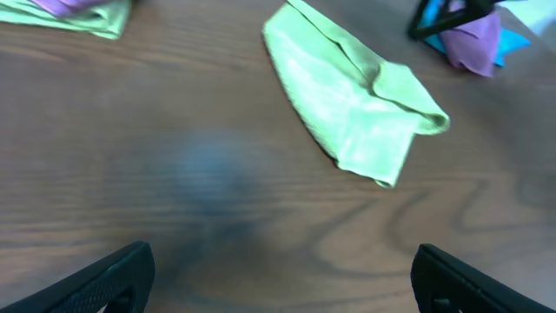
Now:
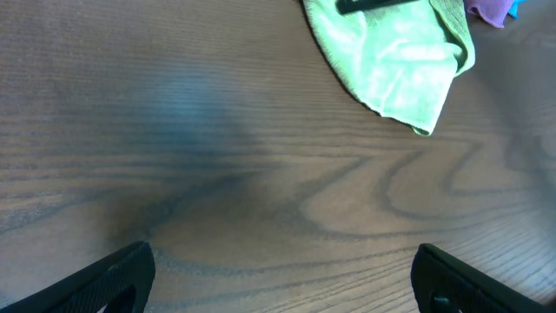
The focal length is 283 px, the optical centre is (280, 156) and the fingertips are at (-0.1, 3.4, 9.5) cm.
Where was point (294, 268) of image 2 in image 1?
[311, 306]
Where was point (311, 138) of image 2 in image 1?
[317, 185]
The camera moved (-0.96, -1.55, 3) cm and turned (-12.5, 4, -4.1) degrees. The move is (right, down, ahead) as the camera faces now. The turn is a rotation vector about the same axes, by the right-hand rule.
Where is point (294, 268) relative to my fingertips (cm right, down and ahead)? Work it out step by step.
In image 1: (311, 306)
Lens distortion: small
With the camera's turn undone = (311, 306) rotated by (12.5, -4, 4.1) degrees = (282, 235)
Disparity in y = 235 - 268 = -33 px
Pixels from centre = 235 - 156 = 79 px
Depth = (focal length * move down - pixels from centre * move ahead) / disparity = (283 * (-1.55) - 79 * 3) / (-33) = (-438.65 - 237) / (-33) = -675.65 / (-33) = 20.5 cm
Right of the camera = (x - centre x) * depth / focal length = (294 - 280) * 20.5 / 283 = 1.0 cm
Down from the camera = (y - centre y) * depth / focal length = (268 - 156) * 20.5 / 283 = 8.1 cm
Offset = (right, down, depth) - fingertips = (1.0, 8.1, 20.5) - (-0.1, 3.4, 9.5) = (1.1, 4.7, 11.0) cm
Is that point where the fingertips would close? no
